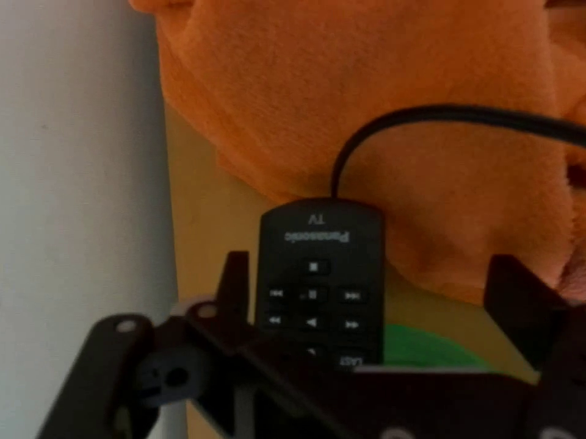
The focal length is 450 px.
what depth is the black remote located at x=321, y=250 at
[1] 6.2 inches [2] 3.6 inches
[1] 6.2 inches
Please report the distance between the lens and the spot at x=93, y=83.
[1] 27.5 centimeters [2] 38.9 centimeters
[1] 27.5 centimeters
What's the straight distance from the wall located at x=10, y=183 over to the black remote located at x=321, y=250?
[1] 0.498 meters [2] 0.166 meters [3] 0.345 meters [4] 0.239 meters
[2] 0.166 meters
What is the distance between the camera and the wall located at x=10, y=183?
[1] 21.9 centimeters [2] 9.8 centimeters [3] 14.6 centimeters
[1] 21.9 centimeters
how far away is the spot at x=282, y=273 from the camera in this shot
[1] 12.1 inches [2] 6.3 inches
[2] 6.3 inches
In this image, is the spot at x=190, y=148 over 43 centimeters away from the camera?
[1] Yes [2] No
[2] No
